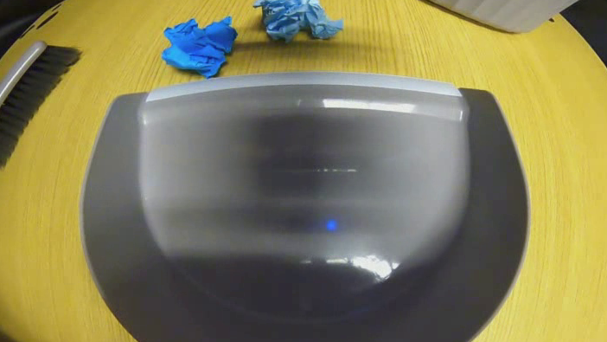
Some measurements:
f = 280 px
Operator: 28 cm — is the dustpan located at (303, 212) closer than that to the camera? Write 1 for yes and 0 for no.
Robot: 1
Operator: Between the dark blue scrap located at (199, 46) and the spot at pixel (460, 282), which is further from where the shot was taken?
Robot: Farther: the dark blue scrap located at (199, 46)
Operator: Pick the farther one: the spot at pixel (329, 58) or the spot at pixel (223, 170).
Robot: I think the spot at pixel (329, 58).
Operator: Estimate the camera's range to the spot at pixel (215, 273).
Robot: Its depth is about 12.7 cm.
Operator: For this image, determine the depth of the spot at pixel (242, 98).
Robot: Its depth is about 14.6 cm.
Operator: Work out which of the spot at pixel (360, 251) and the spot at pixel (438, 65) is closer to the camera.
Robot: Pretty sure it's the spot at pixel (360, 251).
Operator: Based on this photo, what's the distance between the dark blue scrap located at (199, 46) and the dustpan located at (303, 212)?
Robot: 13.0 cm
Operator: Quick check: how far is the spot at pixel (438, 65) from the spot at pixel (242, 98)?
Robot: The distance is about 13.7 cm.
